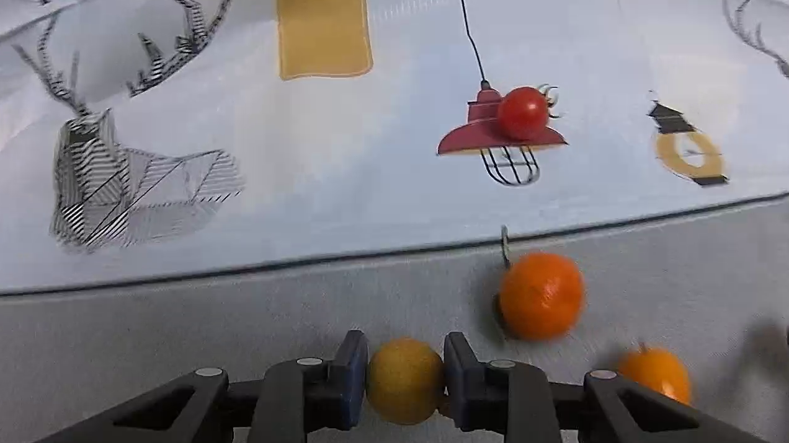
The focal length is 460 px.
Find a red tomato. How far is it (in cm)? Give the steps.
Pixel: (521, 113)
Edge pixels: (496, 116), (549, 114)
Apparent size = sqrt((549 - 496)^2 + (116 - 114)^2) = 53 px
True size: about 3.1 cm
Depth = focal length * true size / apparent size = 460 * 3.1 / 53 = 26.9 cm
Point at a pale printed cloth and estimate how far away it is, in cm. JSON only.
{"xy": [395, 77], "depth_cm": 28.2}
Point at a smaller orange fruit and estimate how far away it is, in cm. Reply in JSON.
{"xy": [655, 375], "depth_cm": 17.0}
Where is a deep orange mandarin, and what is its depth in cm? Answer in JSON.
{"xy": [540, 295], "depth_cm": 18.5}
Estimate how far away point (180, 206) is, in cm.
22.9
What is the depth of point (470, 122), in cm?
27.3
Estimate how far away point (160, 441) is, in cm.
6.3
